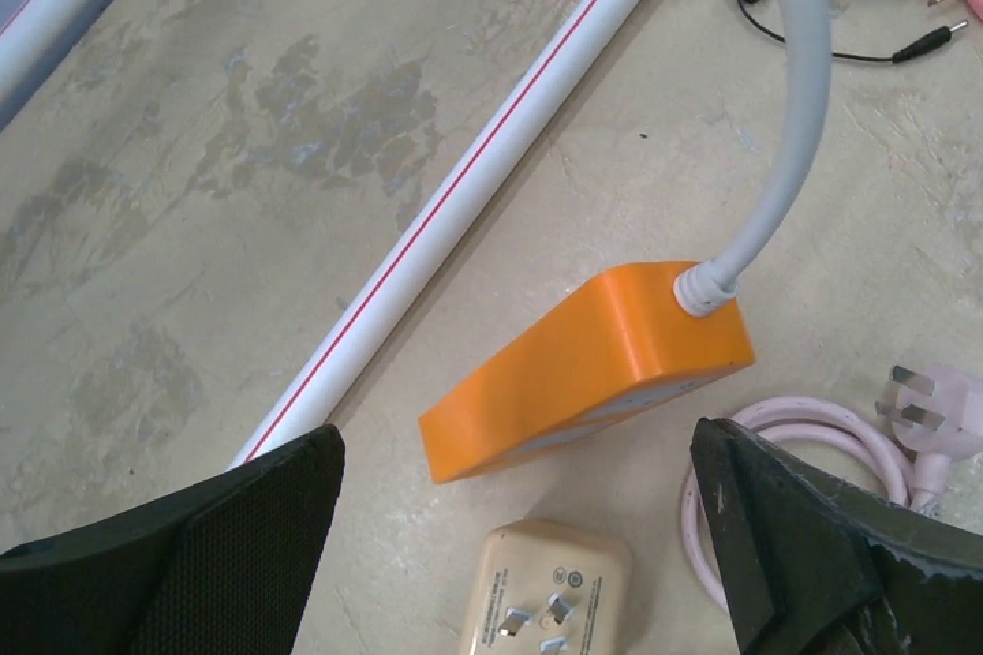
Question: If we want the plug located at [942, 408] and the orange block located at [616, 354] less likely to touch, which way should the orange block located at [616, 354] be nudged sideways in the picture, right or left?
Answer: left

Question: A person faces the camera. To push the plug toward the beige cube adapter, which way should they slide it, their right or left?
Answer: right

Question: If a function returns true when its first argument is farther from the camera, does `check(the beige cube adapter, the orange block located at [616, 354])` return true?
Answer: yes

